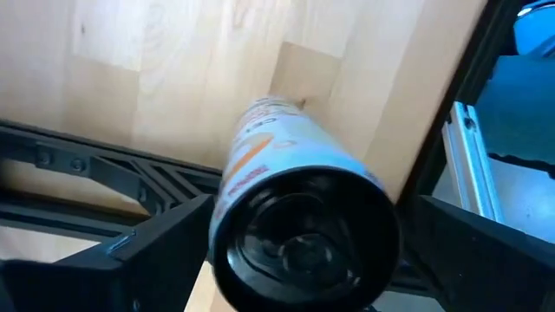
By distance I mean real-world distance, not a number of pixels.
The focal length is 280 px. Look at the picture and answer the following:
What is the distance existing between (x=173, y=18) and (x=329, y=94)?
4.92 inches

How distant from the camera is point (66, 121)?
0.209m

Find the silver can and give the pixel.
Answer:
[295, 186]

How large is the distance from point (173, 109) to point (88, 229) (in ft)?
0.381

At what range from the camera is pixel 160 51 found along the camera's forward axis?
0.199 meters

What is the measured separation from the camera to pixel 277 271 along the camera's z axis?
0.089 metres

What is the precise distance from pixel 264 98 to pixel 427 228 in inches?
5.83

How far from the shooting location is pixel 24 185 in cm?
22.0

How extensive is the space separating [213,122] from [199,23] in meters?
0.071

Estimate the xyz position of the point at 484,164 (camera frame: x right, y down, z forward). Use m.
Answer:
(0.157, 0.004, 0.214)

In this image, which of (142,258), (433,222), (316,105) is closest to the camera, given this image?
(142,258)

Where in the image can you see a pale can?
(286, 165)

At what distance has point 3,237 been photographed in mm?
234

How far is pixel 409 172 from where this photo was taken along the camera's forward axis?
0.254 m

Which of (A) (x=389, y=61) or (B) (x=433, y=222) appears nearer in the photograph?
(B) (x=433, y=222)

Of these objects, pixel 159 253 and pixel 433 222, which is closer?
pixel 159 253

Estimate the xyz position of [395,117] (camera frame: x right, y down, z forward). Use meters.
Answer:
(0.096, -0.034, 0.233)

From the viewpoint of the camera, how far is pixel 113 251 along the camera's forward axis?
2.46 inches

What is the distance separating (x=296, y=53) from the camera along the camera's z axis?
8.20 inches
